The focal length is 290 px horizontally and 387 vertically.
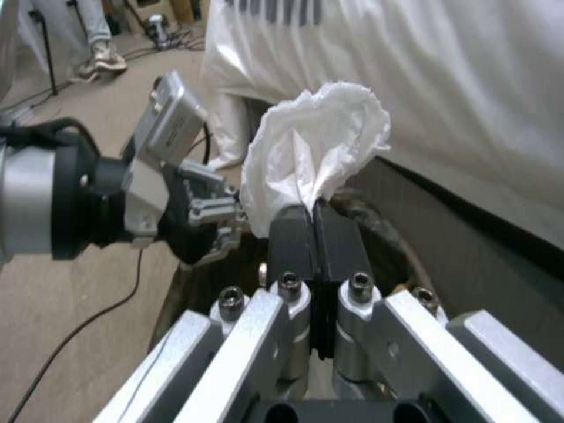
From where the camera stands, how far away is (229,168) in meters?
1.03

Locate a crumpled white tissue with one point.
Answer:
(315, 146)
